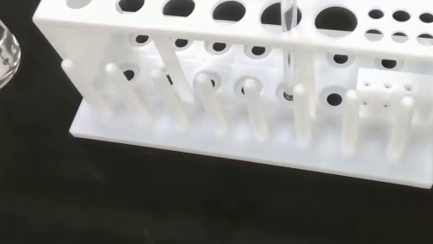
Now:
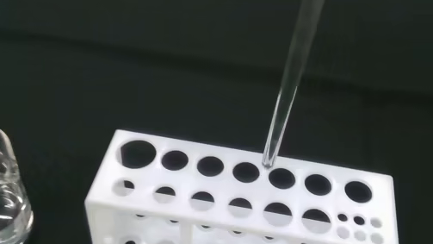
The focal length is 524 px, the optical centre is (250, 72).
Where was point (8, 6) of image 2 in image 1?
out of view
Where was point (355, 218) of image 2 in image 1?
[396, 13]
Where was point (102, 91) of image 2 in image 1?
out of view
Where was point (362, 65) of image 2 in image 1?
out of view
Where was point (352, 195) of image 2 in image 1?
out of view
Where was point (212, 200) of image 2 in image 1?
[192, 6]
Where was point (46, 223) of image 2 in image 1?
[37, 57]
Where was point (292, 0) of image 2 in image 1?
out of view
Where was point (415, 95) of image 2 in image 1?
out of view
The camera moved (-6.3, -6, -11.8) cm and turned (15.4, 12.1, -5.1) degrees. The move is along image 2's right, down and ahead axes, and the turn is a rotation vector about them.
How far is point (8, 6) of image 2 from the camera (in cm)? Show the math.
Match in image 1: out of view, so can't triangulate
Depth by eye ≈ 68.0 cm
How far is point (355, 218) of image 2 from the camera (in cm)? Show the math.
Match in image 1: (396, 13)
Lens distortion: small
With the camera's turn undone = (396, 13) rotated by (-15.4, -12.1, 5.1) degrees = (280, 163)
Shift in x = 280 - 355 = -75 px
Pixels from centre = 280 - 250 = 30 px
Depth = (focal length × move right - pixels from centre × move ahead) / shift = (524 × (-6.3) - 30 × (-11.8)) / (-75) = (-3301.2 - (-354)) / (-75) = -2947.2 / (-75) = 39.3 cm
